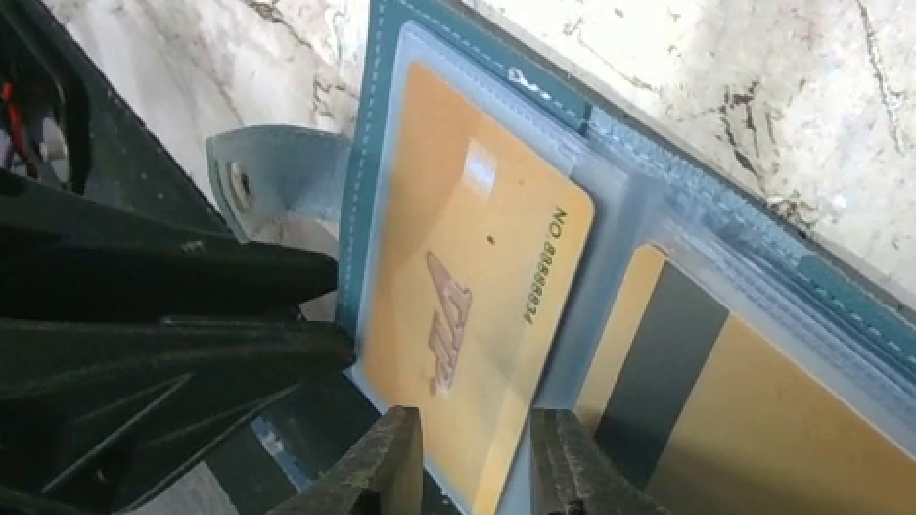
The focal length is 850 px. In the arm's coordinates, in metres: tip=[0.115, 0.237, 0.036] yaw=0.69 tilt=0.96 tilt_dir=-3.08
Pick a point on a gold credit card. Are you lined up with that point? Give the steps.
Gold credit card: pixel (484, 232)
Going straight down, the gripper lands at: (547, 393)
Error right in the picture ≈ -0.018 m
Error up in the picture ≈ 0.027 m
Picture right, in the arm's axes = (cos(yaw), sin(yaw)) = (cos(0.69), sin(0.69)) = (0.771, 0.637)
Picture up, in the arm's axes = (-sin(yaw), cos(yaw)) = (-0.637, 0.771)
Move = error right × picture right + error up × picture up = -0.018 × (0.771, 0.637) + 0.027 × (-0.637, 0.771) = (-0.031, 0.009) m
New position = tip + move = (0.115, 0.237) + (-0.031, 0.009) = (0.084, 0.246) m
Distance to move = √((-0.031)² + 0.009²) = 0.032 m
Lined up (within 0.02 m)? 0.032 ≥ 0.02, so no
